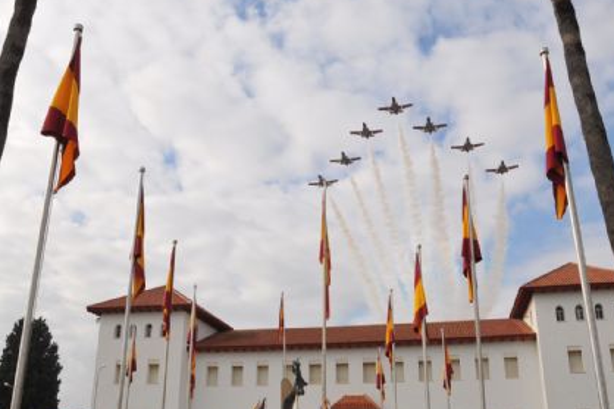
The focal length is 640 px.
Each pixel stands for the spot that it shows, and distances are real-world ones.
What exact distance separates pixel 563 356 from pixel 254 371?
21.2 metres

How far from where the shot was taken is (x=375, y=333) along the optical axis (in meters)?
46.5

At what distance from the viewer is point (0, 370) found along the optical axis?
54.7 meters

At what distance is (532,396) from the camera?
4208 centimetres

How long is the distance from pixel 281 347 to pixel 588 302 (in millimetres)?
39021

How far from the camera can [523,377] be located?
140 ft

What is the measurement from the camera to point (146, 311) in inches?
1899

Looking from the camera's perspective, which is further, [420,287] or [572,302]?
[572,302]

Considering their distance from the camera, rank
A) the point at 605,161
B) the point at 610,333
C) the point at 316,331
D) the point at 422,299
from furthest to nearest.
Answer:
the point at 316,331, the point at 610,333, the point at 422,299, the point at 605,161

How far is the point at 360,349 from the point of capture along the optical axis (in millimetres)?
45650

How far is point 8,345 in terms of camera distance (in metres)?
55.3

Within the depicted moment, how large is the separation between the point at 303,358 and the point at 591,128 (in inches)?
1576

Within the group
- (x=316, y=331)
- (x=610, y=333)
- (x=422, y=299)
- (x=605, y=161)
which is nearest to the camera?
(x=605, y=161)

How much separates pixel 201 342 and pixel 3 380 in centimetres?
1874

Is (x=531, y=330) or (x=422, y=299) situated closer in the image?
(x=422, y=299)

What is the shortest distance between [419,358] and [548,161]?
117 ft

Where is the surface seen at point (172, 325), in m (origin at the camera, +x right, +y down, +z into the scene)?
(-10.05, 9.04, 47.97)

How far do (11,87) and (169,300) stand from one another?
17080 millimetres

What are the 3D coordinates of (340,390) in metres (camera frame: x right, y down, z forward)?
(2.32, 13.03, 45.34)

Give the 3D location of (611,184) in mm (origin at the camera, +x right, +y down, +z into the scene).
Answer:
(4008, -263, 8375)

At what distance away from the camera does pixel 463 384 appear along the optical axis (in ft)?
140

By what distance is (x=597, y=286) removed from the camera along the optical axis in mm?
41698
